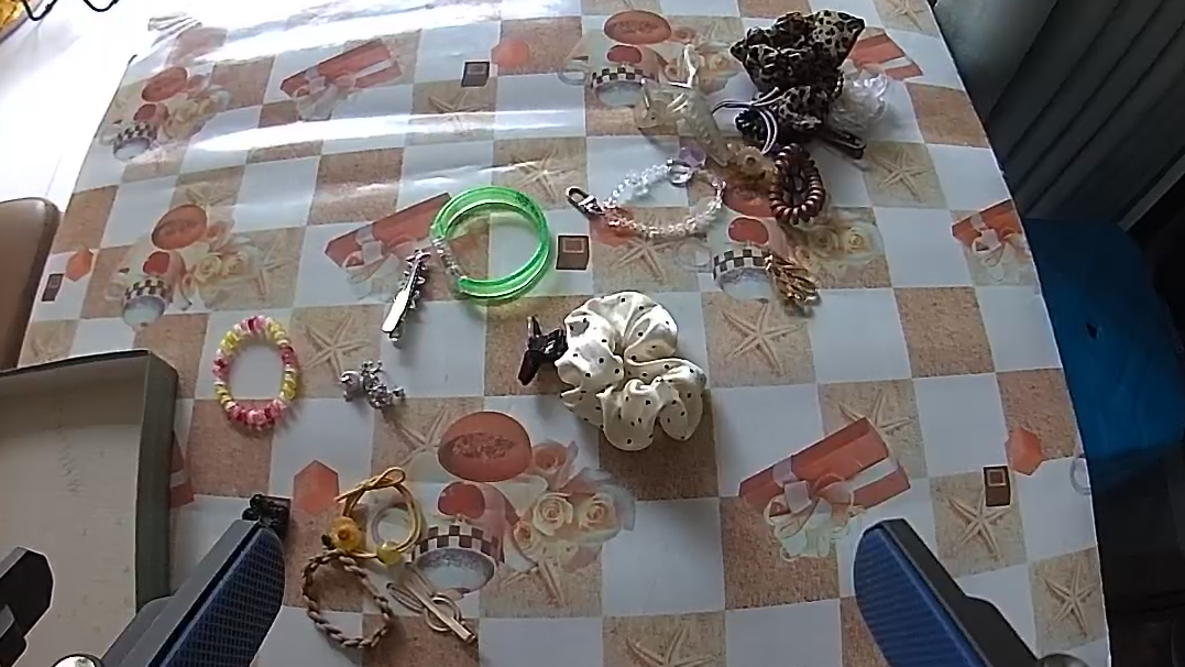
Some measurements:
Operator: What's the grasp width for the scrunchie near (624, 375)?
Robot: 6.6 cm
Operator: Need depth of the scrunchie near (624, 375) from the camera.
Robot: 37.0 cm
